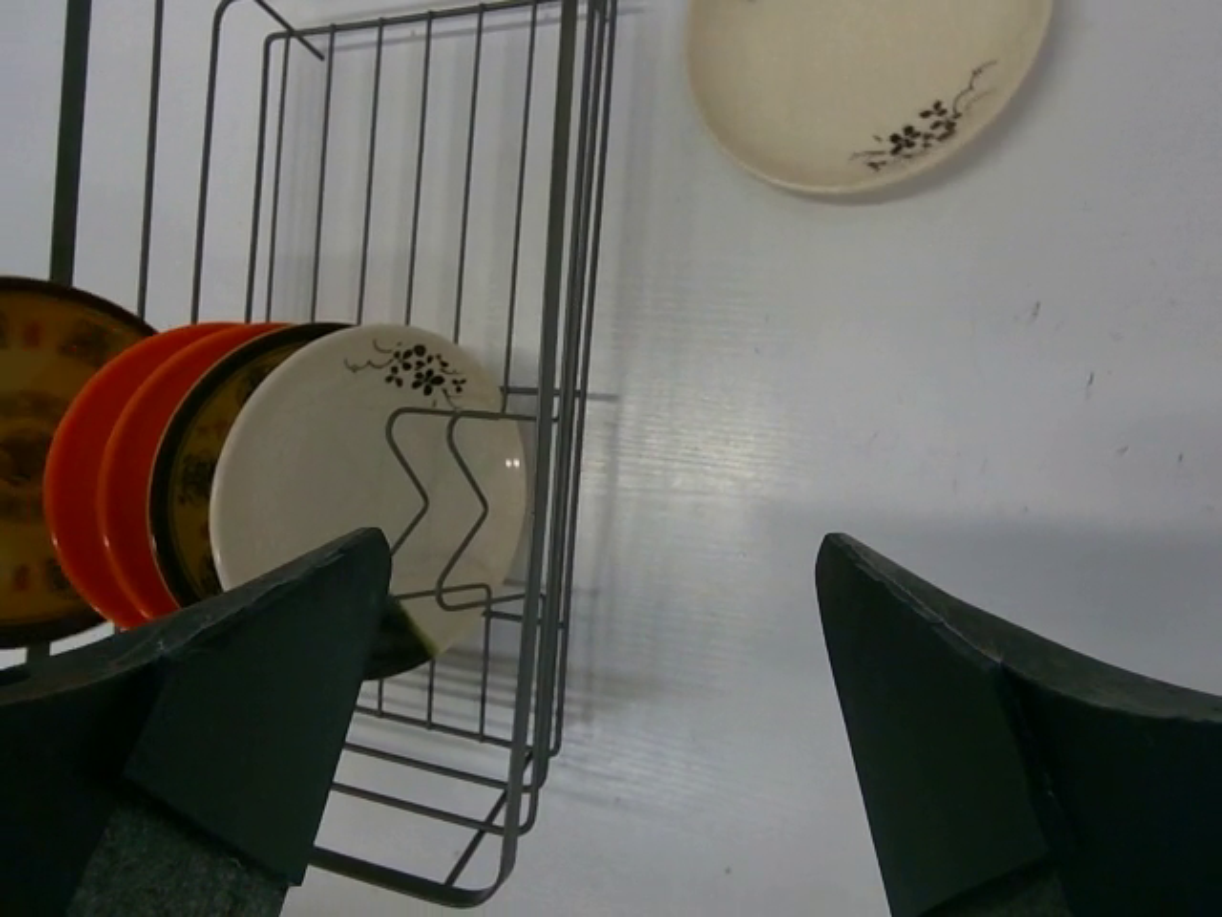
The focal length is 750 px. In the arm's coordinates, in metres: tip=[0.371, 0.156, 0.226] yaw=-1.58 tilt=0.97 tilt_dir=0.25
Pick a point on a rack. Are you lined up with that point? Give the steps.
Rack: pixel (468, 109)
Going straight down, the gripper lands at: (775, 519)
Gap right in the picture ~ -0.159 m
Gap up in the picture ~ 0.216 m
Picture right, in the arm's axes = (cos(yaw), sin(yaw)) = (cos(-1.58), sin(-1.58)) = (-0.009, -1.000)
Picture up, in the arm's axes = (-sin(yaw), cos(yaw)) = (1.000, -0.009)
Move = gap right * picture right + gap up * picture up = -0.159 * (-0.009, -1.000) + 0.216 * (1.000, -0.009) = (0.217, 0.157) m
New position = tip + move = (0.371, 0.156) + (0.217, 0.157) = (0.588, 0.313) m
Distance to move = sqrt(0.217**2 + 0.157**2) = 0.268 m
Lined up (within 0.02 m)? 0.268 >= 0.02, so no
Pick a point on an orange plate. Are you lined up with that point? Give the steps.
Orange plate: pixel (128, 457)
Going straight down, the gripper lands at: (775, 519)
Gap right in the picture ~ -0.219 m
Gap up in the picture ~ 0.024 m
Picture right, in the arm's axes = (cos(yaw), sin(yaw)) = (cos(-1.58), sin(-1.58)) = (-0.009, -1.000)
Picture up, in the arm's axes = (-sin(yaw), cos(yaw)) = (1.000, -0.009)
Move = gap right * picture right + gap up * picture up = -0.219 * (-0.009, -1.000) + 0.024 * (1.000, -0.009) = (0.026, 0.219) m
New position = tip + move = (0.371, 0.156) + (0.026, 0.219) = (0.397, 0.375) m
Distance to move = sqrt(0.026**2 + 0.219**2) = 0.221 m
Lined up (within 0.02 m)? 0.221 >= 0.02, so no
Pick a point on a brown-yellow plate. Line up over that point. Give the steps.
Brown-yellow plate: pixel (62, 333)
Going straight down, the gripper lands at: (775, 519)
Gap right in the picture ~ -0.276 m
Gap up in the picture ~ 0.077 m
Picture right, in the arm's axes = (cos(yaw), sin(yaw)) = (cos(-1.58), sin(-1.58)) = (-0.009, -1.000)
Picture up, in the arm's axes = (-sin(yaw), cos(yaw)) = (1.000, -0.009)
Move = gap right * picture right + gap up * picture up = -0.276 * (-0.009, -1.000) + 0.077 * (1.000, -0.009) = (0.079, 0.275) m
New position = tip + move = (0.371, 0.156) + (0.079, 0.275) = (0.450, 0.431) m
Distance to move = sqrt(0.079**2 + 0.275**2) = 0.286 m
Lined up to begin with (within 0.02 m)? 0.286 >= 0.02, so no
